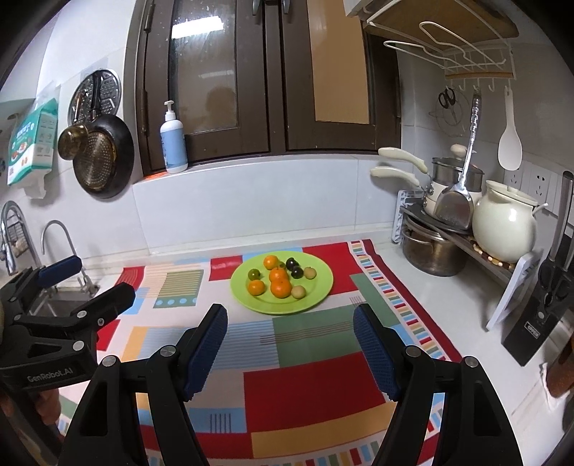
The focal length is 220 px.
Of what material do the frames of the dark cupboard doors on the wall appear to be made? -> The frames of the cupboard doors appear to be made of wood.
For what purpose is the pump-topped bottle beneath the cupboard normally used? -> Dispensing liquid
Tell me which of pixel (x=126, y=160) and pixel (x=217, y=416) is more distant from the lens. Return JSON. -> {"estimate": "pixel (x=126, y=160)"}
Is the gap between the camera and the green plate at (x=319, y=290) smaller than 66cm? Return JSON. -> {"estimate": true}
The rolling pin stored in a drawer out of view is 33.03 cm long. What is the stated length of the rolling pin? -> The rolling pin is stated to be 33.03 cm long.
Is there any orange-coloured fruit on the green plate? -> Yes
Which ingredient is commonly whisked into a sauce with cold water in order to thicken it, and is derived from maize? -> Cornflour (cornstarch)
